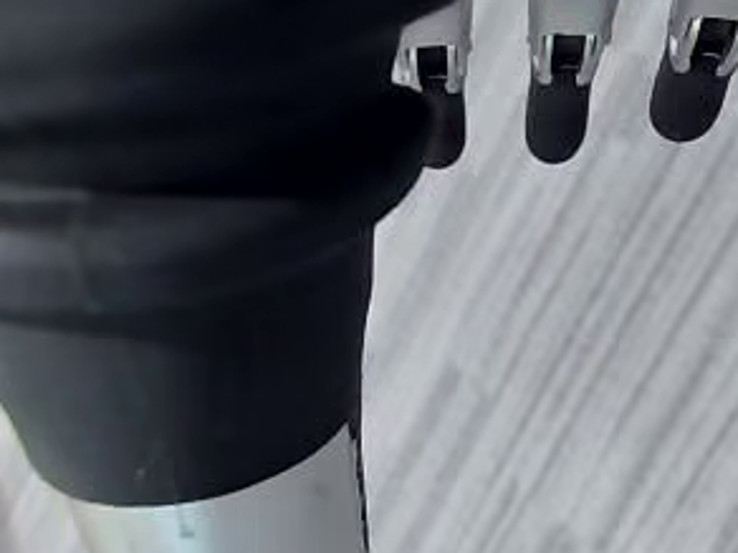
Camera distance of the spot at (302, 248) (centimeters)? Somewhere near 6.6 centimeters.
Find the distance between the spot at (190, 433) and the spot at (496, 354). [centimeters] I get 82.4 centimeters.
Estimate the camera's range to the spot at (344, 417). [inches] It's about 3.4 inches away.
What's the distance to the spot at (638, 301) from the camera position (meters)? Roughly 0.754 meters.
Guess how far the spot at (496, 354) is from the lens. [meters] Roughly 0.878 meters.
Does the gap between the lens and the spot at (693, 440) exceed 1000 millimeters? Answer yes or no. no
